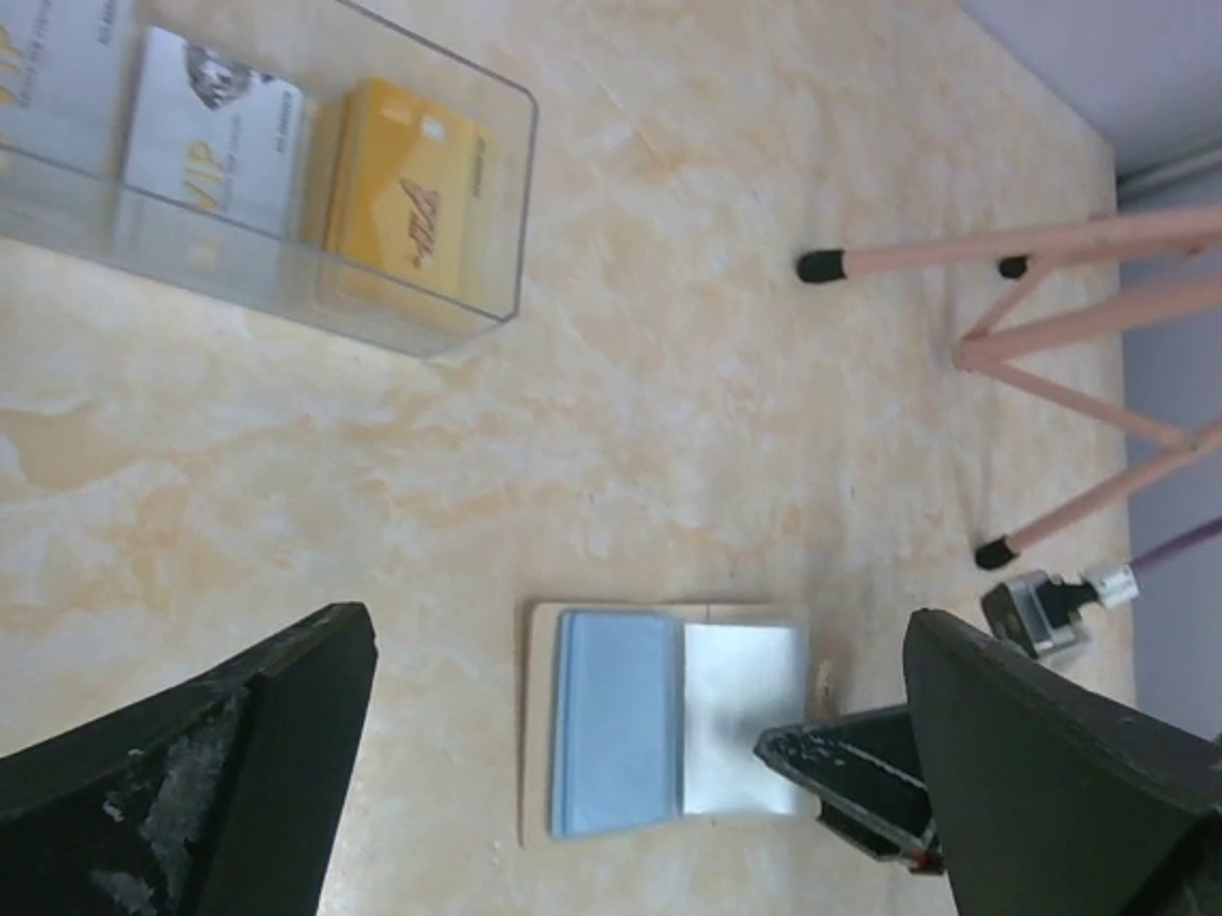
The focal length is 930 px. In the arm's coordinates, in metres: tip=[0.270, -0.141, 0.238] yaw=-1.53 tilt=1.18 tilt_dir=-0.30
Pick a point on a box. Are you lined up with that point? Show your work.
Box: pixel (217, 155)
Where the gripper would land if lowered straight down: (220, 662)
Offset right in the image ≈ -0.021 m
Offset up in the image ≈ 0.176 m
Image right, in the arm's axes = (cos(yaw), sin(yaw)) = (cos(-1.53), sin(-1.53)) = (0.041, -0.999)
Image up, in the arm's axes = (-sin(yaw), cos(yaw)) = (0.999, 0.041)
Move = offset right * image right + offset up * image up = -0.021 * (0.041, -0.999) + 0.176 * (0.999, 0.041) = (0.175, 0.028) m
New position = tip + move = (0.270, -0.141) + (0.175, 0.028) = (0.445, -0.113) m
Distance to move = sqrt(0.175^2 + 0.028^2) = 0.177 m
Lined up (within 0.02 m)? 0.177 >= 0.02, so no
